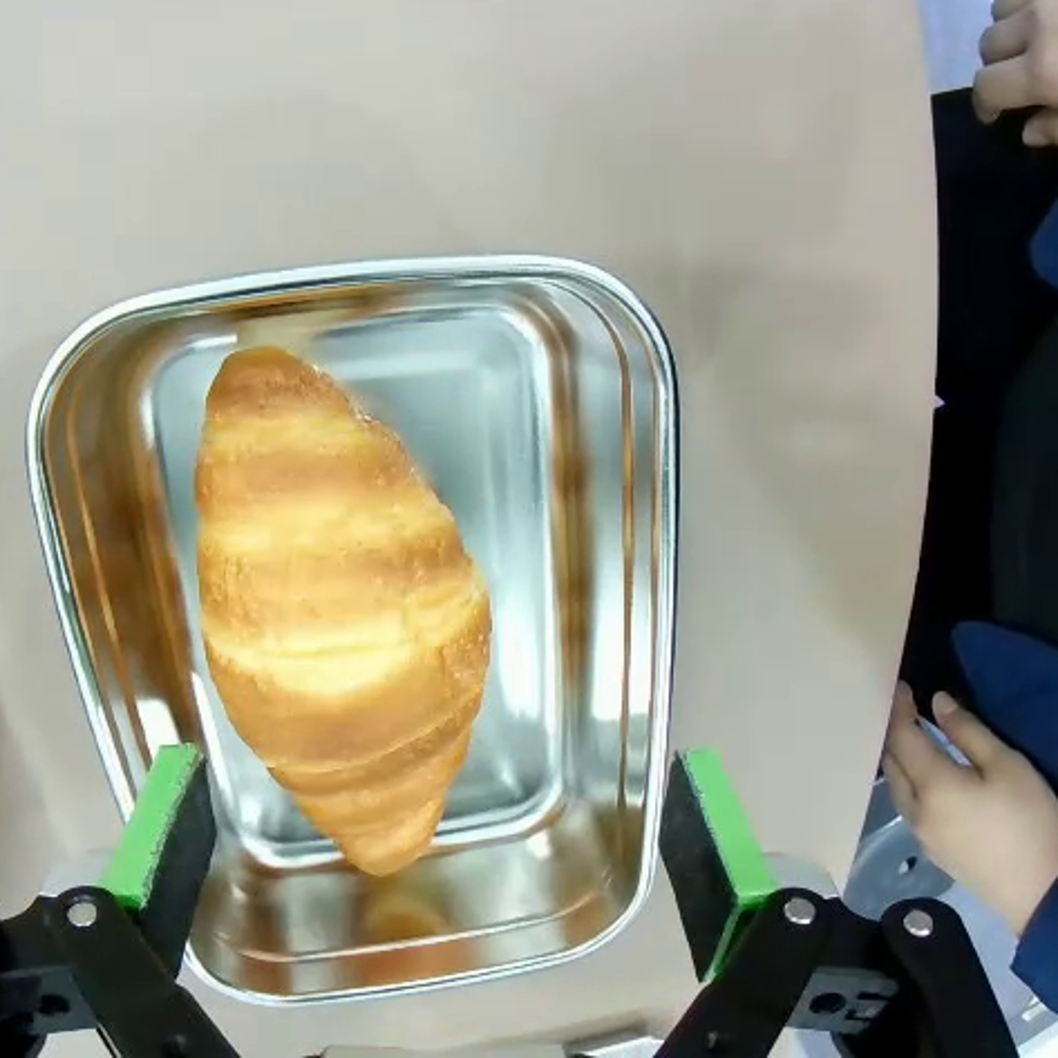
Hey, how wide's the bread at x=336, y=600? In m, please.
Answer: 0.066 metres or so.
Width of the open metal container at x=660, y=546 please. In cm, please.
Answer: 12.7 centimetres, roughly.
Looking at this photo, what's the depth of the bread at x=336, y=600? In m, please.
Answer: Roughly 0.167 metres.
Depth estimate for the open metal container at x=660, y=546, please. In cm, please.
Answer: Its depth is about 16.6 centimetres.
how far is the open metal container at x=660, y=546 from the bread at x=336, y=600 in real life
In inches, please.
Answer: Roughly 2.7 inches in a straight line.
